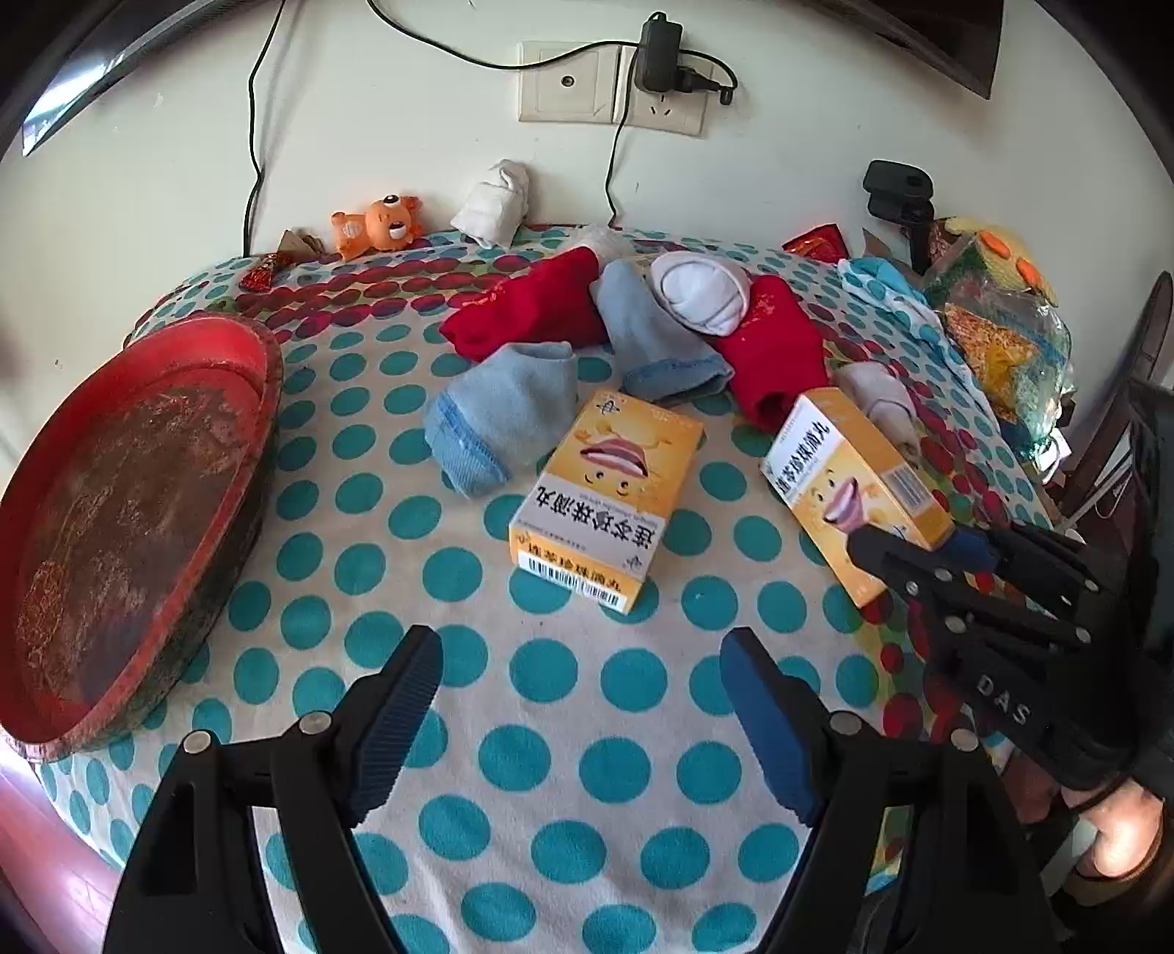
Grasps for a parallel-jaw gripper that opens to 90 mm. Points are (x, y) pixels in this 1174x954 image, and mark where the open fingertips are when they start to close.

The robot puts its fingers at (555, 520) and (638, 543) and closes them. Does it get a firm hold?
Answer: No

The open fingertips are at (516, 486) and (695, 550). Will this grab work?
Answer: Yes

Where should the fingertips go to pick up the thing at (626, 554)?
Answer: [[534, 471], [690, 534]]

